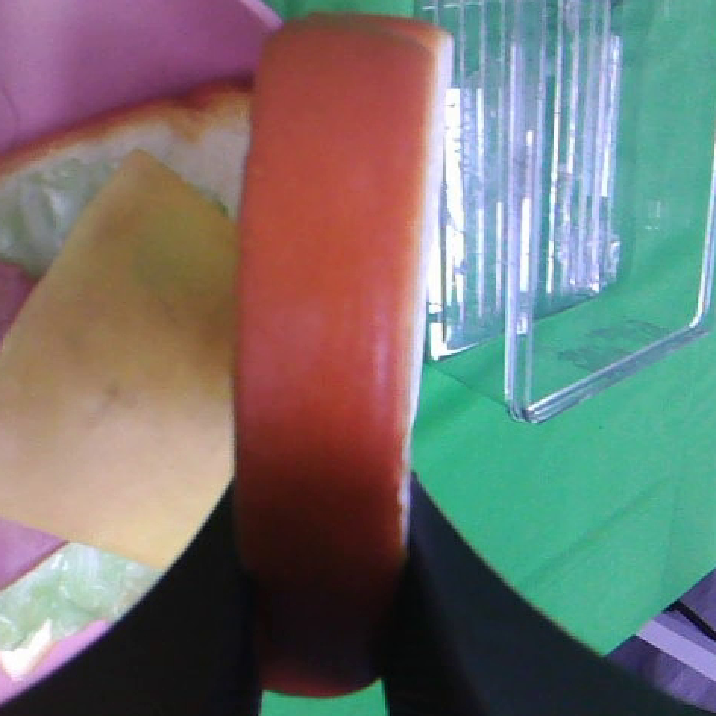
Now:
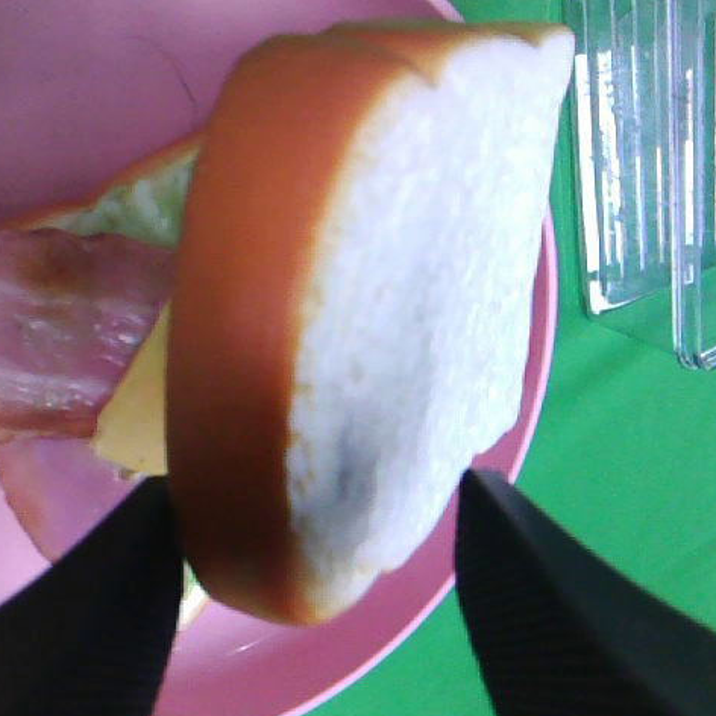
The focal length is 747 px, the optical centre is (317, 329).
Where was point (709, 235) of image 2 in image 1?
[541, 288]
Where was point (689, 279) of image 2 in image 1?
[522, 330]
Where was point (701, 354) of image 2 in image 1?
[529, 407]
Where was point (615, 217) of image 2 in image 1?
[457, 270]
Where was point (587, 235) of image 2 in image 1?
[431, 283]
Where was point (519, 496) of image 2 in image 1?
on the gripper
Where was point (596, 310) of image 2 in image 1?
[436, 355]
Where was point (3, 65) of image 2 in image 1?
out of view
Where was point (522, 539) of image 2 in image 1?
on the gripper
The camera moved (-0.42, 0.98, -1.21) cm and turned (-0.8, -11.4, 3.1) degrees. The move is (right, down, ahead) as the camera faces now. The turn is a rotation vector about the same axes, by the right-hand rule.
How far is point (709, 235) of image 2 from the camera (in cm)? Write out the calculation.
Same point in image 1: (541, 288)
Lens distortion: small
Corrected for the turn = (541, 288) rotated by (0.8, 11.4, -3.1) degrees = (713, 256)
Shift in y = 256 − 235 = 21 px
Pixels from centre = 256 − 329 = -73 px
Depth = (focal length × move down − pixels from centre × move ahead) ÷ shift = (747 × 0.98 − (-73) × (-1.21)) ÷ 21 = (732.06 − 88.33) ÷ 21 = 643.73 ÷ 21 = 30.7 cm
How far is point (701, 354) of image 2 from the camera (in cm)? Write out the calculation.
Same point in image 1: (529, 407)
Lens distortion: small
Corrected for the turn = (529, 407) rotated by (0.8, 11.4, -3.1) degrees = (705, 386)
Shift in y = 386 − 354 = 32 px
Pixels from centre = 386 − 329 = 57 px
Depth = (focal length × move down − pixels from centre × move ahead) ÷ shift = (747 × 0.98 − 57 × (-1.21)) ÷ 32 = (732.06 − (-68.97)) ÷ 32 = 801.03 ÷ 32 = 25.0 cm
